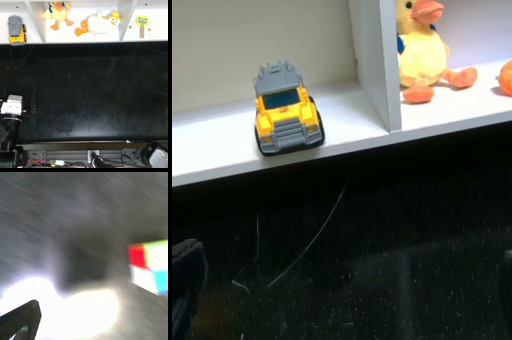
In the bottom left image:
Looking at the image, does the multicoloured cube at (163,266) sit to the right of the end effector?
yes
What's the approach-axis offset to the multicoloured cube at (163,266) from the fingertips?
I'd say 0.071 meters.
